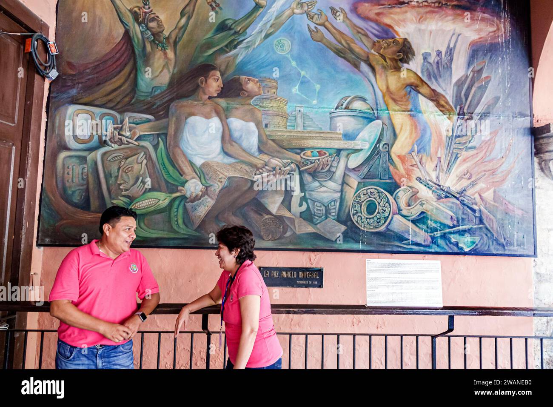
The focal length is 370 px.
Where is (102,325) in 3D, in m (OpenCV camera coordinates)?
(-0.99, 0.70, 2.09)

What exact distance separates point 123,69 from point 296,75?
68.6 inches

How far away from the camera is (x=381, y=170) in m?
3.74

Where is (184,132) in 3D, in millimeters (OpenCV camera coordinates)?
(-916, -705, 3645)

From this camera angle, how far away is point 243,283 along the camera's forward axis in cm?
199

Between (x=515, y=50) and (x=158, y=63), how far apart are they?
3802 millimetres

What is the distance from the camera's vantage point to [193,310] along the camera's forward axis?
2.43 meters

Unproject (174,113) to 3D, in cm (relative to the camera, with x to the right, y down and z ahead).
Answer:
(-102, -90, 366)

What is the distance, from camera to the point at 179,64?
12.2 feet

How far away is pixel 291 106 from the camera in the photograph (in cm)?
374

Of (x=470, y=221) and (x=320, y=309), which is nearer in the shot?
(x=320, y=309)

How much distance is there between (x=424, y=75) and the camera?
12.7 feet

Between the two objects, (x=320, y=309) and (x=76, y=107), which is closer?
(x=320, y=309)

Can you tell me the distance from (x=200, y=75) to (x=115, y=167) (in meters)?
1.25

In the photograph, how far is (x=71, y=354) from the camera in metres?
2.10

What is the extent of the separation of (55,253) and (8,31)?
2000 mm

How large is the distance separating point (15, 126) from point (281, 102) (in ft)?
8.09

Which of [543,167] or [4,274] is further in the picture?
[543,167]

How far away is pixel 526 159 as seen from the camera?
3846 mm

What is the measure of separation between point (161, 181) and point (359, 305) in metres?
2.18

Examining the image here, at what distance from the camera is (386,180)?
374 centimetres
